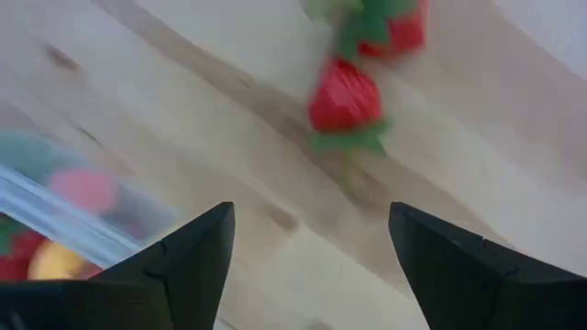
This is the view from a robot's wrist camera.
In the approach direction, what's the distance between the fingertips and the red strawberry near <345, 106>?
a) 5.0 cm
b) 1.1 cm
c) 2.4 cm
c
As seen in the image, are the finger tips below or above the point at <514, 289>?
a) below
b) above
b
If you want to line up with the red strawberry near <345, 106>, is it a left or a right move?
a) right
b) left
a
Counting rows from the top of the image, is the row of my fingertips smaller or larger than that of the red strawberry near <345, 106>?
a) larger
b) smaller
a
